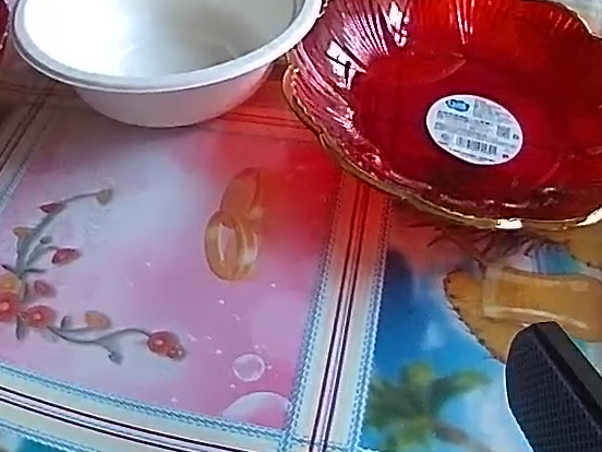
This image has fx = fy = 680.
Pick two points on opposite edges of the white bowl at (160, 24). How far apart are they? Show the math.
Real size ≈ 12.1 cm
Edges: (13, 26), (310, 26)
Size in the image = 310 − 13 = 297 px
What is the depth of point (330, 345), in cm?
20.8
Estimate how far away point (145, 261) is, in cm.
23.6
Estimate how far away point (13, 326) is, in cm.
21.6
